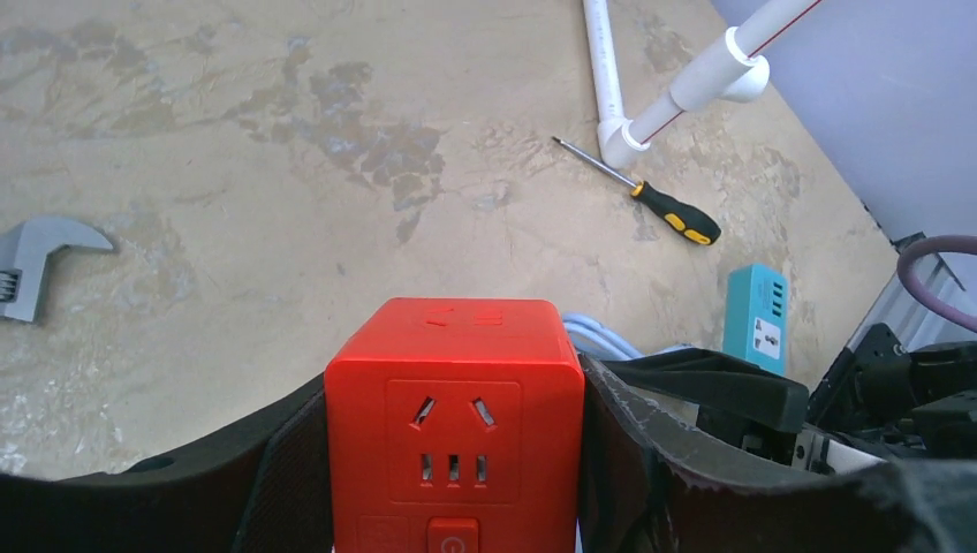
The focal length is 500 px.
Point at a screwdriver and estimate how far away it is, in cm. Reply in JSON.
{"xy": [687, 219], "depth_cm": 49.8}
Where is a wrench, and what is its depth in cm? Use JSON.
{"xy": [42, 235], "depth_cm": 29.8}
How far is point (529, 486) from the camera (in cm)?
10.8
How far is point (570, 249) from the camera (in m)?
0.463
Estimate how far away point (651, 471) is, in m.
0.079
